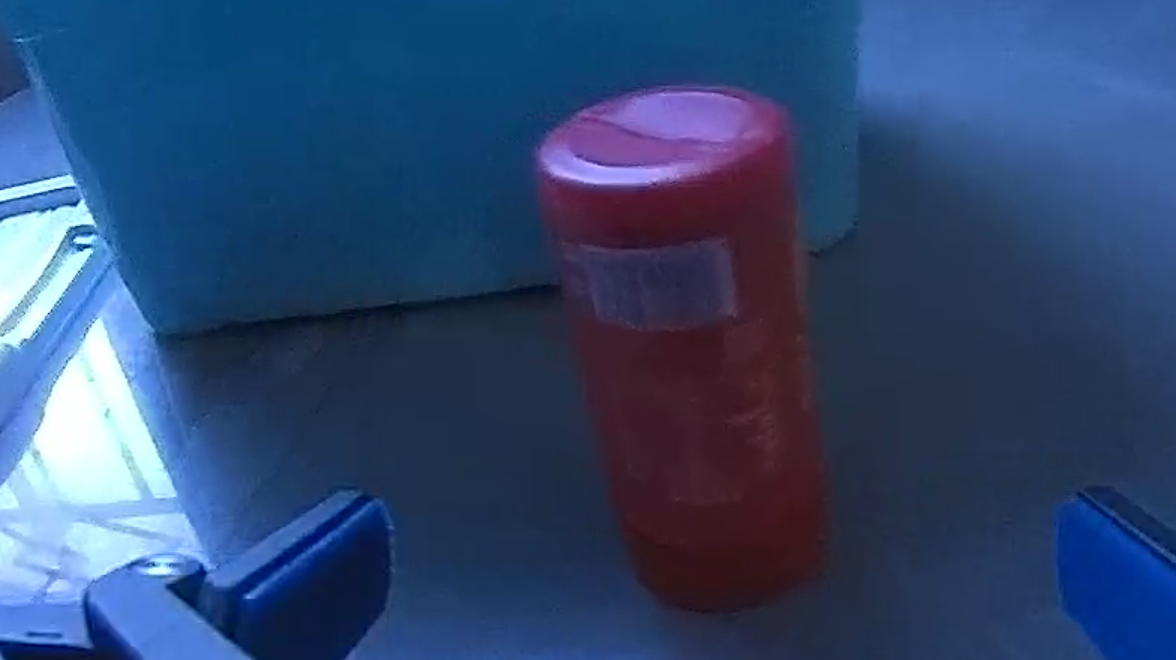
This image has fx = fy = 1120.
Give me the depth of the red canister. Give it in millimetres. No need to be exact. about 200 mm
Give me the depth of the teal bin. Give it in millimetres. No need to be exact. about 301 mm
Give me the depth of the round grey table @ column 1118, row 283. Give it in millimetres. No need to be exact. about 329 mm
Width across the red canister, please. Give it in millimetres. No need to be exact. about 44 mm
